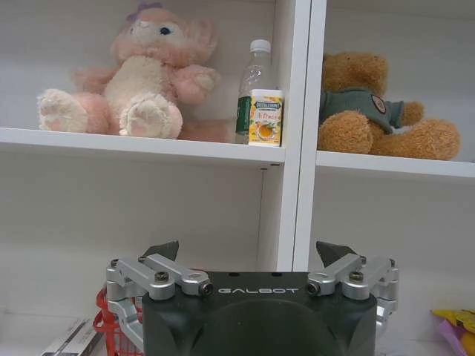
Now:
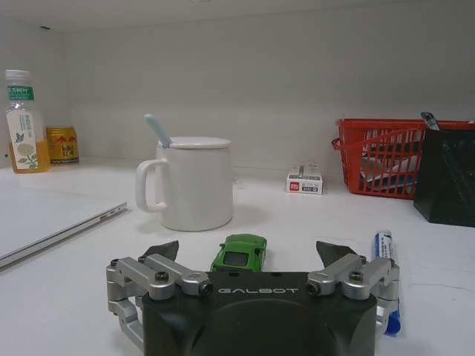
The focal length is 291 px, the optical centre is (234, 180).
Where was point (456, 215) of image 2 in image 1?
out of view
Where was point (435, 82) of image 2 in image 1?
[216, 237]
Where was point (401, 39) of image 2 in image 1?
[185, 196]
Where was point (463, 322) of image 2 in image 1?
out of view
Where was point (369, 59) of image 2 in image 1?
[159, 211]
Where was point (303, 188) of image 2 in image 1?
out of view
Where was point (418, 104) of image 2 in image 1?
[204, 255]
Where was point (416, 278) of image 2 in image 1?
out of view
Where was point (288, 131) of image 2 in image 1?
[81, 276]
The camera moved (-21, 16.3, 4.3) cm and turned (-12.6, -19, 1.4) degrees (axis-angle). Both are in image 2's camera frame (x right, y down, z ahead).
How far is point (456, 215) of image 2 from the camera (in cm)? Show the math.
In image 1: out of view, so can't triangulate
Depth ≈ 34.1 cm
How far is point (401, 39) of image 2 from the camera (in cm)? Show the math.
In image 1: (185, 196)
Lens distortion: small
With the camera's turn undone = (185, 196) rotated by (12.6, 19, -1.4) degrees = (282, 131)
Disparity in x = 282 − 401 = -119 px
Pixels from centre = 282 − 234 = 48 px
Depth = (focal length × move right − pixels from centre × move ahead) ÷ disparity = (291 × (-21) − 48 × 4.3) ÷ (-119) = (-6111 − 206.4) ÷ (-119) = -6317.4 ÷ (-119) = 53.1 cm
